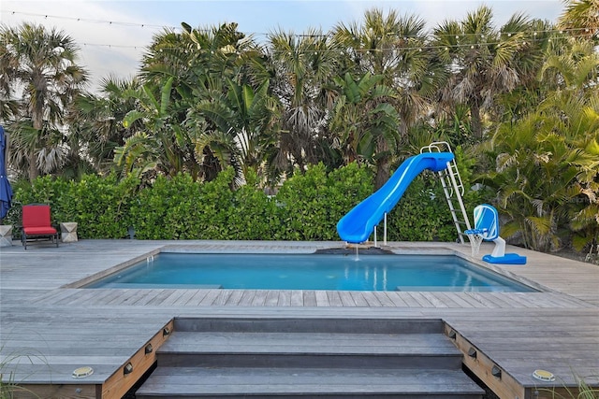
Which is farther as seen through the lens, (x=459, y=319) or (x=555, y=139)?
(x=555, y=139)

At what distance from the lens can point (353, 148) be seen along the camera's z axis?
11.9 meters

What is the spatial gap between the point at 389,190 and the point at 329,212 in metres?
1.54

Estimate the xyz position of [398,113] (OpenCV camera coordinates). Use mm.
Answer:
(2641, -2303, 11352)

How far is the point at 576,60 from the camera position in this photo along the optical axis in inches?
398

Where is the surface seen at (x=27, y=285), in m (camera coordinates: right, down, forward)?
(-3.31, 1.05, 5.17)

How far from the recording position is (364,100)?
1107 cm

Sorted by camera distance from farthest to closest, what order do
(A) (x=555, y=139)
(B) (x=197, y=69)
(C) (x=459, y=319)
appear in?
(B) (x=197, y=69) → (A) (x=555, y=139) → (C) (x=459, y=319)

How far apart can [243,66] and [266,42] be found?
927 mm

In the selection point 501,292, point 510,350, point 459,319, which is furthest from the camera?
point 501,292

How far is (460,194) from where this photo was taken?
9.38 meters

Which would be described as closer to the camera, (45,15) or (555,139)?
(555,139)

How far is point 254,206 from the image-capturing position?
987 cm

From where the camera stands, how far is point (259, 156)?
1201cm

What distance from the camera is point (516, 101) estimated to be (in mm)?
12414

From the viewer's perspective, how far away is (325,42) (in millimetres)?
11336

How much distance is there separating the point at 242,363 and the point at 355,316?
1118mm

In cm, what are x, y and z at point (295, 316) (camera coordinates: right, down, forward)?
(-4, 109, 394)

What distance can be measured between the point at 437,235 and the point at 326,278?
405 cm

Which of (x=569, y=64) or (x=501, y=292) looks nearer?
(x=501, y=292)

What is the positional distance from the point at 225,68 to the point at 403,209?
6.08 metres

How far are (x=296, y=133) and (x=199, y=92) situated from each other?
282 cm

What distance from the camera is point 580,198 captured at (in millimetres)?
8727
